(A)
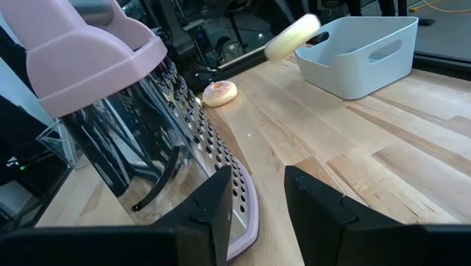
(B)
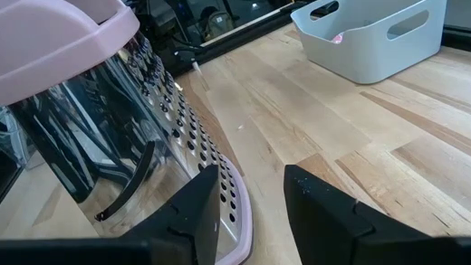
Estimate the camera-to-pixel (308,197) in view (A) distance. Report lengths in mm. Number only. 77
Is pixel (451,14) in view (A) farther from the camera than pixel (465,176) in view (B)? Yep
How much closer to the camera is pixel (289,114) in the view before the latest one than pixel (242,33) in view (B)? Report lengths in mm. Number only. 344
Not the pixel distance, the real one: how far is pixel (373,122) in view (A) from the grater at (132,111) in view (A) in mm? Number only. 306
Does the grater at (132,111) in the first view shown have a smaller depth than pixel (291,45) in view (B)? Yep
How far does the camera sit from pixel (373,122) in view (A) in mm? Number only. 330
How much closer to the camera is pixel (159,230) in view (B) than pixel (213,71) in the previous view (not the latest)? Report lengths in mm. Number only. 701
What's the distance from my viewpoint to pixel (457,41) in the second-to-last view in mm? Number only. 1922
